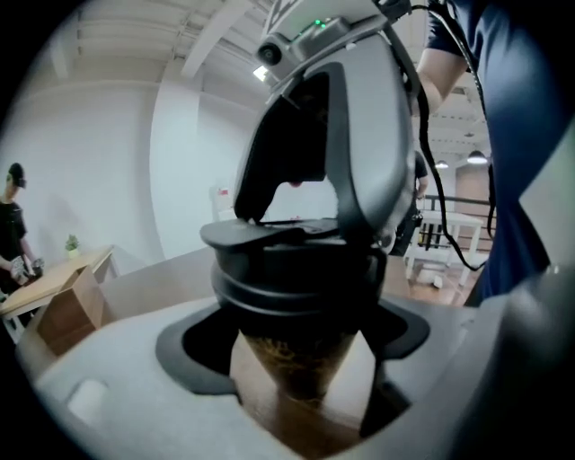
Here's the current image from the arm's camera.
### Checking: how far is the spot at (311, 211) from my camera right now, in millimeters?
About 3650 mm from the camera.

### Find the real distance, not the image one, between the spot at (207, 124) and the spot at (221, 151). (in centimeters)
Around 43.3 cm.

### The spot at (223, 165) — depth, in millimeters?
I'd say 1710 mm.

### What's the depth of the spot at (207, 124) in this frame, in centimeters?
It's roughly 137.5 cm from the lens.

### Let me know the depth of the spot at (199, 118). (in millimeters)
1271 mm from the camera.

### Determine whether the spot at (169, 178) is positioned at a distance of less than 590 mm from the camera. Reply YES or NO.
NO.

